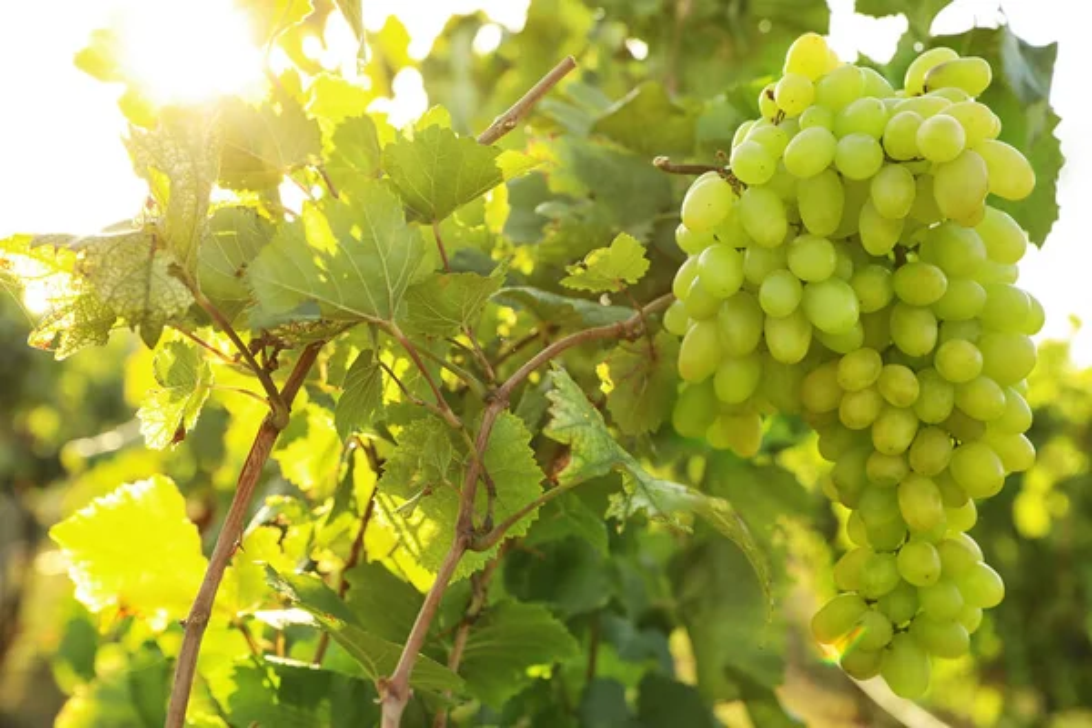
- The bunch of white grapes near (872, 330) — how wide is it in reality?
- I'd estimate 5.5 inches.
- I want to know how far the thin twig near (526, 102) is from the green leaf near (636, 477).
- Just about 6.5 inches.
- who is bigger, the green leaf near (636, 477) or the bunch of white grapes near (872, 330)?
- In real life, the bunch of white grapes.
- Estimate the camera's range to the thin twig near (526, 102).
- Roughly 23.9 inches.
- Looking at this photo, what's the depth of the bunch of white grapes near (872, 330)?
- About 23.4 inches from the camera.
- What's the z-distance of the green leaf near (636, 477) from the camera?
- Looks like 21.3 inches.
